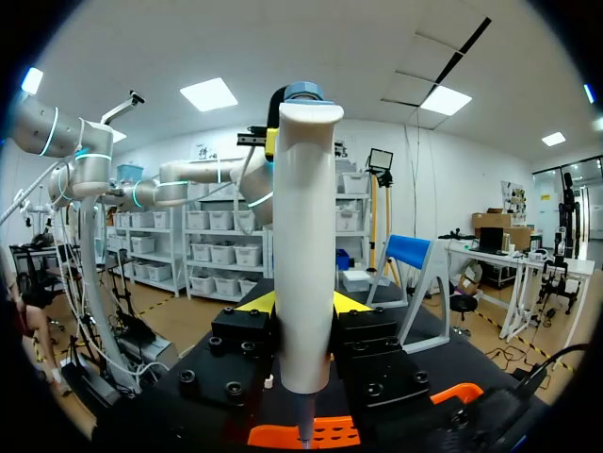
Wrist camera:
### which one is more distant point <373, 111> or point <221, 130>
point <221, 130>

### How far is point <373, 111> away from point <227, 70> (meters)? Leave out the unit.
2.0

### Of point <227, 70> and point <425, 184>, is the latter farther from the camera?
yes

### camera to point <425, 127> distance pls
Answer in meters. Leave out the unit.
2.7

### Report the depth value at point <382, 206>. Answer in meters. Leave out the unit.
2.6

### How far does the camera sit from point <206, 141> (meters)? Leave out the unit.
2.9

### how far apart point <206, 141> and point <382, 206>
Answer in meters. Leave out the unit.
3.0

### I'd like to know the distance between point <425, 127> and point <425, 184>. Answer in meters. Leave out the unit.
1.0

